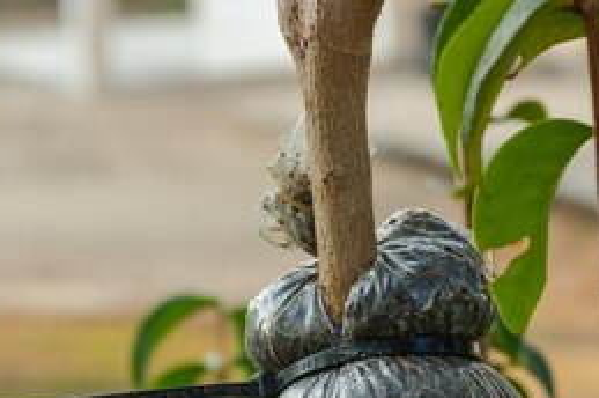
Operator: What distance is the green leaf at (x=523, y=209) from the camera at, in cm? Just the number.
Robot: 76.8
